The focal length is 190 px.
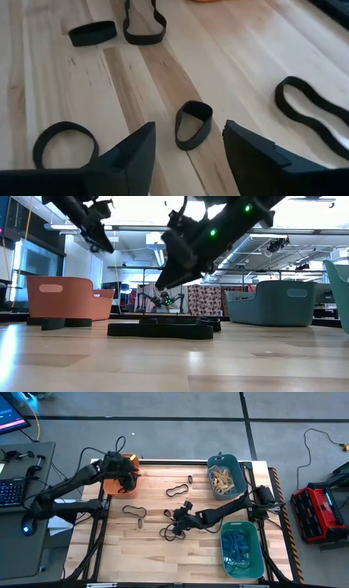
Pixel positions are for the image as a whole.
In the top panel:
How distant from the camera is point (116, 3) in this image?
0.977 feet

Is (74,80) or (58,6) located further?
(58,6)

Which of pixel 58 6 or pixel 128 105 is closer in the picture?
pixel 128 105

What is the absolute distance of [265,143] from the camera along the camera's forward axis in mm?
77

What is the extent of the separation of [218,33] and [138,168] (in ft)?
0.866

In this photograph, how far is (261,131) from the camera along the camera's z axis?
0.205 metres

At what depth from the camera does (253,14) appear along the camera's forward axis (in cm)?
32.8

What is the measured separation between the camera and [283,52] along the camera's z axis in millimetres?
281

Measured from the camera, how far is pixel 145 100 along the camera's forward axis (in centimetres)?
20.8

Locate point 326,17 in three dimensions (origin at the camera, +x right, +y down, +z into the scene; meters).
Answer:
(0.281, -0.149, 0.350)

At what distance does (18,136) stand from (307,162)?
21.6 cm

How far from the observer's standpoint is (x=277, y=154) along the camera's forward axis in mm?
68

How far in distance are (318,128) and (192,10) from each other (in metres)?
0.243

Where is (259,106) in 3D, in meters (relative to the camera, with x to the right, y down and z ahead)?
(0.100, 0.010, 0.222)

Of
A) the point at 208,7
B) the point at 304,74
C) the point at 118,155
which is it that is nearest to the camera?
the point at 118,155

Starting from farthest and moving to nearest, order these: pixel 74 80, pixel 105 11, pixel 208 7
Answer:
pixel 208 7, pixel 105 11, pixel 74 80

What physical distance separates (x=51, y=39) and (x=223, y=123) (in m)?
0.238

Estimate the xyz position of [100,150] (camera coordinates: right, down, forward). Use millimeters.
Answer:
(-67, 48, 174)

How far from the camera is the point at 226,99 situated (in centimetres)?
22.2

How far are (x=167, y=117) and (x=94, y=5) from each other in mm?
219

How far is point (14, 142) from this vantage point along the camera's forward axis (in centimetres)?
16.8

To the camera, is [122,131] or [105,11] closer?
[122,131]

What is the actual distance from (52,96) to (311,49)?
363 millimetres
